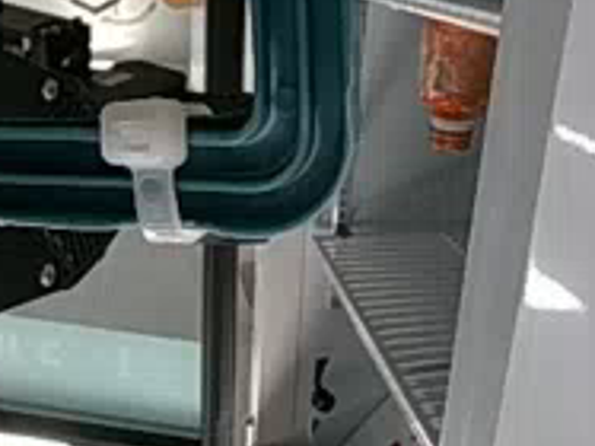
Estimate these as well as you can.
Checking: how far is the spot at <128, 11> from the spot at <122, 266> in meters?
0.306m
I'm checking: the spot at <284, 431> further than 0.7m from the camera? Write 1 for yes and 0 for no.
1
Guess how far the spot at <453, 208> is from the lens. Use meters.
0.813m
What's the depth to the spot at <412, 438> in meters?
0.818m
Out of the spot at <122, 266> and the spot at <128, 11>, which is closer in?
the spot at <128, 11>
